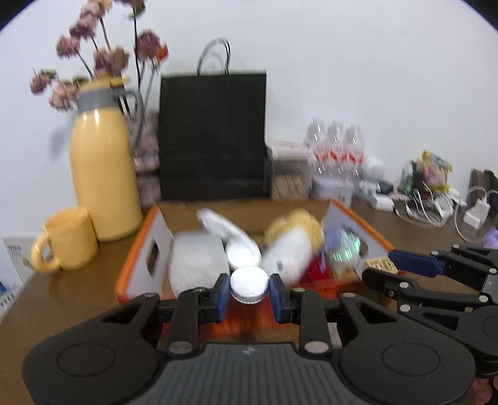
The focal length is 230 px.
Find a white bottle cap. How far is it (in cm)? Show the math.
Pixel: (249, 284)
Opposite edges: (249, 265), (249, 304)
Size in pixels = 304 - 265 = 39 px
Actual size ~ 2.6 cm
Distance from the camera = focal length * actual size / size in pixels = 230 * 2.6 / 39 = 15.3 cm
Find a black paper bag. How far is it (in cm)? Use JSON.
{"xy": [213, 134], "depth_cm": 50.2}
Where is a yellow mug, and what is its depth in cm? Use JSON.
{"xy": [68, 246], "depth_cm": 29.6}
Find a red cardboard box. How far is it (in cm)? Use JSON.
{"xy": [137, 259], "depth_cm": 24.5}
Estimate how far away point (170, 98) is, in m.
0.46
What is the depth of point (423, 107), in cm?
59.5
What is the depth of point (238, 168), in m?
0.54
